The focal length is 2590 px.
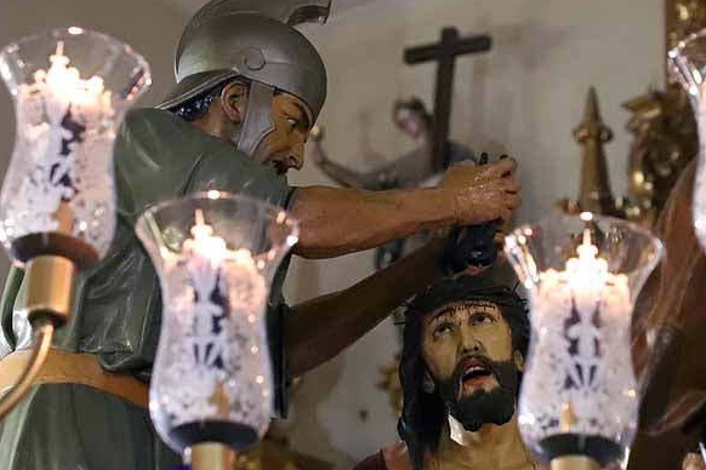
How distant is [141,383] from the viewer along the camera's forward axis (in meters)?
3.81

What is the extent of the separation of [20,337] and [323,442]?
4.22 m

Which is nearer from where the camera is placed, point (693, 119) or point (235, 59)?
point (235, 59)

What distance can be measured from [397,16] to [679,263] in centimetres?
516

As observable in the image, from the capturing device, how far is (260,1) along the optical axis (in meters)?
4.38

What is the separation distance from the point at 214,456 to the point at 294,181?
5.48 metres

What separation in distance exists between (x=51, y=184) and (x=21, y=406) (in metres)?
0.88

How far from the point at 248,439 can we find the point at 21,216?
0.37m

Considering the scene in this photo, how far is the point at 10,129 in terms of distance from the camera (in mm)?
7712

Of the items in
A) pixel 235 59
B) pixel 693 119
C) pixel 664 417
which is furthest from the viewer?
pixel 693 119

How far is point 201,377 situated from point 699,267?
94cm

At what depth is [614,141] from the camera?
7.69m

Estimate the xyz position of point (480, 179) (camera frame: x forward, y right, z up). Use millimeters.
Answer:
(3948, 195, 84)

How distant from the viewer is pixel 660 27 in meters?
7.86

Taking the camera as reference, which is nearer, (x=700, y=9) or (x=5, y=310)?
(x=5, y=310)

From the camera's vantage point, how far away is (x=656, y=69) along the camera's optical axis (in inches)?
306

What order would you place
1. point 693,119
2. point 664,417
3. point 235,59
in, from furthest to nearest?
point 693,119 → point 235,59 → point 664,417

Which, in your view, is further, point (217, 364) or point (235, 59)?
point (235, 59)

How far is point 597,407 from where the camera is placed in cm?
276

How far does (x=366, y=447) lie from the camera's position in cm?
796

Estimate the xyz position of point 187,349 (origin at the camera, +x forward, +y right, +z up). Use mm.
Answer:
(2778, -177, -123)

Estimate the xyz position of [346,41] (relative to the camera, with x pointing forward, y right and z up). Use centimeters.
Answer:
(865, -2, 64)

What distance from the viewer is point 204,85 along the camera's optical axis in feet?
13.6
